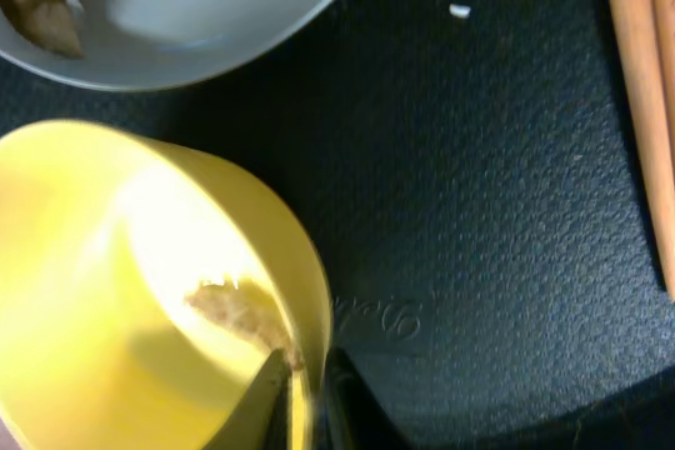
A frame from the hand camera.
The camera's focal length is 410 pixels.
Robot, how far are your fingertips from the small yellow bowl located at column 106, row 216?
3.5 in
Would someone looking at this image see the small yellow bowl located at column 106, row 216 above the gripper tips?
yes
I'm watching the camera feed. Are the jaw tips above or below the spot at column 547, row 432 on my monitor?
above
